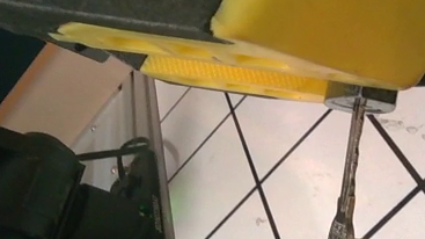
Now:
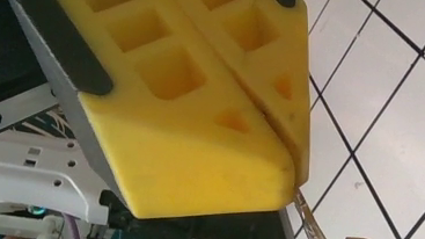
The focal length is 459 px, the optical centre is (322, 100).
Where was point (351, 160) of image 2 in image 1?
[256, 192]
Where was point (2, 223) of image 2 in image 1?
out of view
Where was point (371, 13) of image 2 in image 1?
hidden
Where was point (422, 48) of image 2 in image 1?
hidden
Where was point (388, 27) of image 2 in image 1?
hidden
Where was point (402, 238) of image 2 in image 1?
out of view
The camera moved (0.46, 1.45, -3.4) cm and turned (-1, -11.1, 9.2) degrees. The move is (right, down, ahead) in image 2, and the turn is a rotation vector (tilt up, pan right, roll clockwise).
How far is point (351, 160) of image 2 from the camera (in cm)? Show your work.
In image 1: (256, 192)
Lens distortion: small
Without the rotation = (256, 192) rotated by (1, 11.1, -9.2) degrees = (360, 185)
Disparity in y = 185 − 160 = 25 px
Pixels from centre = 185 − 100 = 85 px
Depth = (focal length × move down − pixels from centre × move ahead) ÷ disparity = (459 × 1.45 − 85 × (-3.4)) ÷ 25 = (665.55 − (-289)) ÷ 25 = 954.55 ÷ 25 = 38.2 cm
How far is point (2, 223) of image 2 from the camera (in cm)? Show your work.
In image 1: out of view, so can't triangulate
Estimated depth ≈ 118.1 cm
